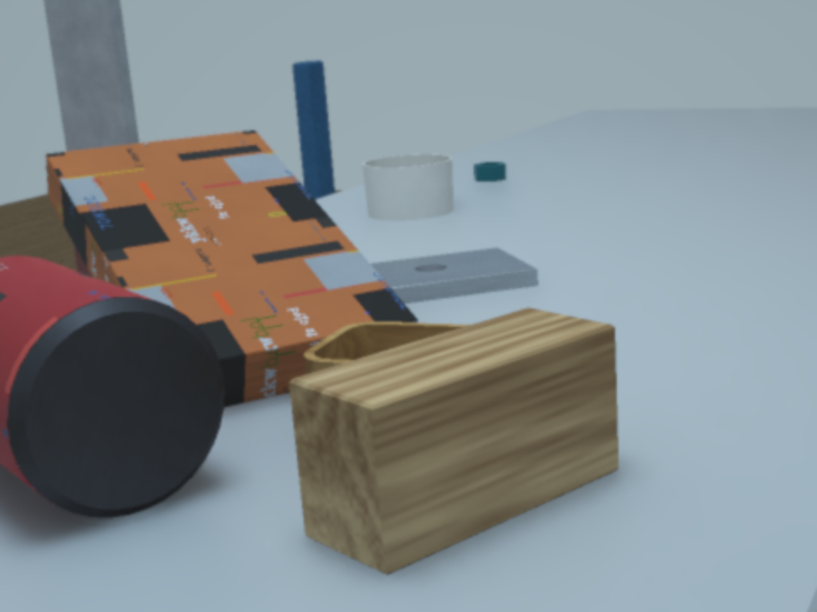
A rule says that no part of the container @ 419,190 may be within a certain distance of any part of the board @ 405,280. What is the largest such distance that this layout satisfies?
About 0.170 m

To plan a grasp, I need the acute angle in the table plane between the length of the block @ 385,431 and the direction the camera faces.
About 51°

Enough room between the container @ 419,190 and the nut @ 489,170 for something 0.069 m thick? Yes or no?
Yes

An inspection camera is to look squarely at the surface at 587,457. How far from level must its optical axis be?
About 0°

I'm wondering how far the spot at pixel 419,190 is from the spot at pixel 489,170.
About 0.167 m

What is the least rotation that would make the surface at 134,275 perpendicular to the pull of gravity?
About 22°

